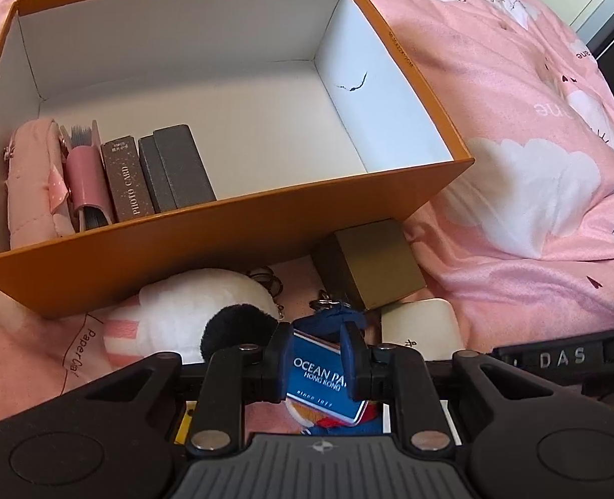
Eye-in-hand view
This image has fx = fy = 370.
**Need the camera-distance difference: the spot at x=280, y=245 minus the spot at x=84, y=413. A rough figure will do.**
It's 18 centimeters farther away.

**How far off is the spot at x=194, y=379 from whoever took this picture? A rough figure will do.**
Roughly 9 centimeters.

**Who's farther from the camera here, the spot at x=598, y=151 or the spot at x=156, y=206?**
The spot at x=598, y=151, it's more distant.

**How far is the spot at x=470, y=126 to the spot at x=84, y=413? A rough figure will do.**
Just about 33 centimeters.

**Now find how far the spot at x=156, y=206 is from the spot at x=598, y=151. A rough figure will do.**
Estimated: 37 centimeters.

